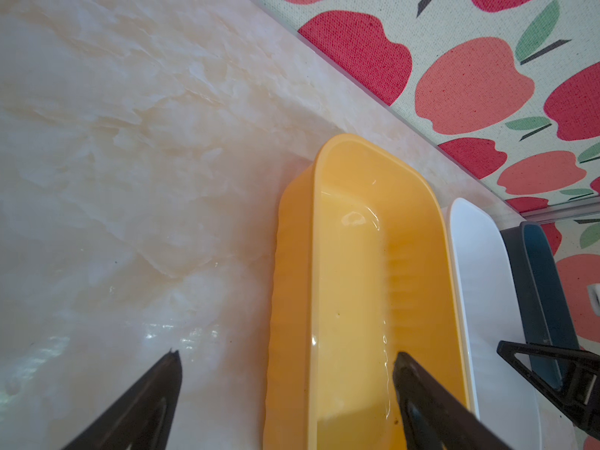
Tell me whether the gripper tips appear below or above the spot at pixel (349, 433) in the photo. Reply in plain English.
The gripper tips appear above the spot at pixel (349, 433) in the photo.
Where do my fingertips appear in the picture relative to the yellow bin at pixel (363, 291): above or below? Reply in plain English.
In the picture, the fingertips are below the yellow bin at pixel (363, 291).
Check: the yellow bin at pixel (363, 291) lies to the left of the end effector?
nope
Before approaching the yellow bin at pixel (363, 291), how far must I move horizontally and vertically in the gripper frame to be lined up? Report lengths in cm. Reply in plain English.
To center the yellow bin at pixel (363, 291) on the tool axis, the gripper moves 7.8 centimeters to the right and 8.3 centimeters down.
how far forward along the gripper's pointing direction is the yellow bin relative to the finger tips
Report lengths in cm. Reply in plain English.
In the gripper's forward direction, the gap from the tips to the yellow bin measures 13.1 centimeters.
